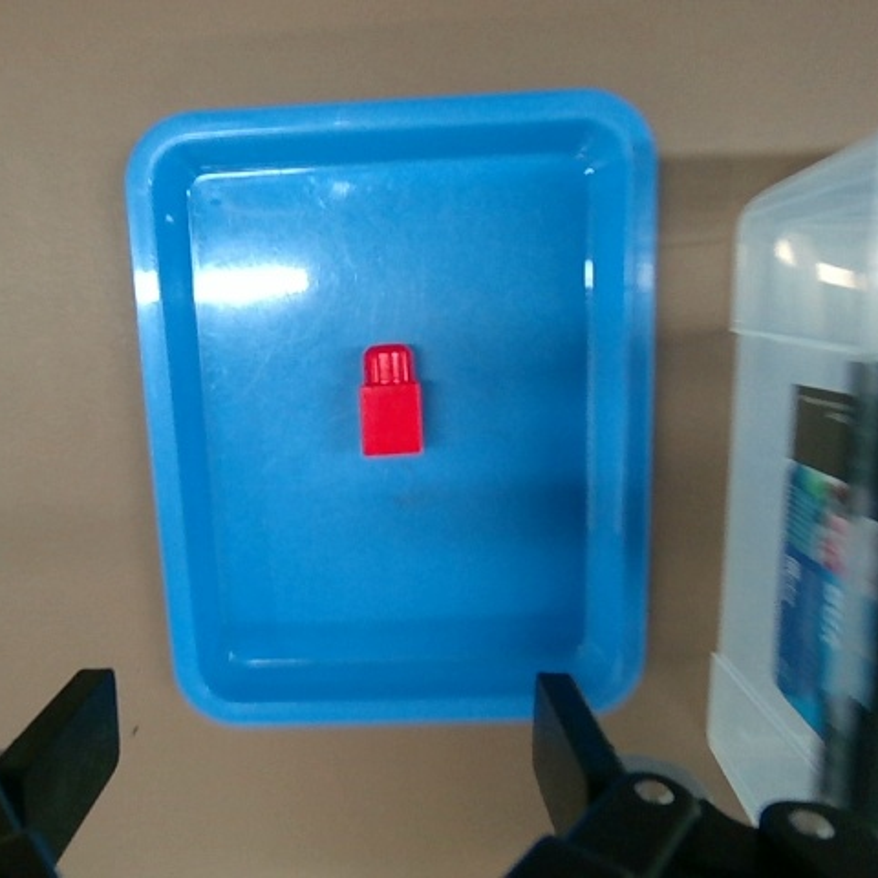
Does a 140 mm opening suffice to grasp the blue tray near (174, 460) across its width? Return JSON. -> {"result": false}
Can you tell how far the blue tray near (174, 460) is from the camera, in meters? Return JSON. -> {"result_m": 0.384}
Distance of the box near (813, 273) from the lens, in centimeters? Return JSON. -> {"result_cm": 28.9}
